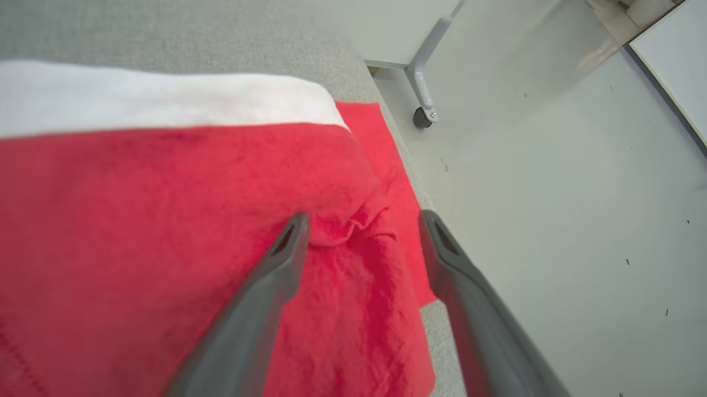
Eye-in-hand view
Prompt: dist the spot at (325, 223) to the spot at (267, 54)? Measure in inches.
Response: Somewhere around 6.6 in.

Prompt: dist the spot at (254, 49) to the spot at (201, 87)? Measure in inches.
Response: Somewhere around 2.9 in.

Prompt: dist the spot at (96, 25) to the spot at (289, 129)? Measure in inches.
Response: Somewhere around 6.1 in.

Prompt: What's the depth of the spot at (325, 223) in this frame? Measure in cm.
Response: Roughly 16.4 cm.

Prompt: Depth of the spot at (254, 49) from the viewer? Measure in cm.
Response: Roughly 23.2 cm from the viewpoint.

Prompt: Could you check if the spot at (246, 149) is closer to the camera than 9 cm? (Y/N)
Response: N.

